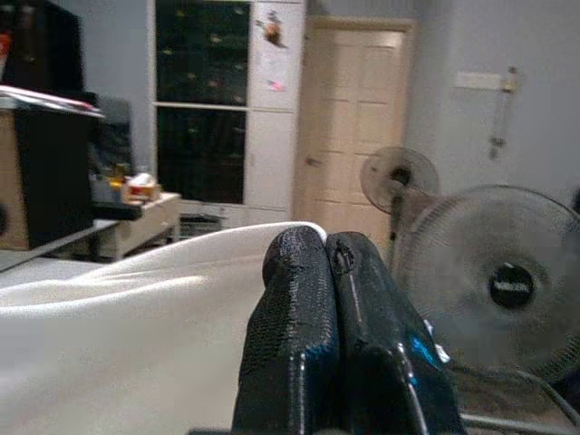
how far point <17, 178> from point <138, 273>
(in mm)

About 906 mm.

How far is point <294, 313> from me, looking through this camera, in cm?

About 6.2 cm.

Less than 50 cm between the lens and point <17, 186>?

No.

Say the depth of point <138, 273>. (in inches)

About 5.1 in.

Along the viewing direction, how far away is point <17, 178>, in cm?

About 82.7 cm.

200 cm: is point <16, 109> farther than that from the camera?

No.

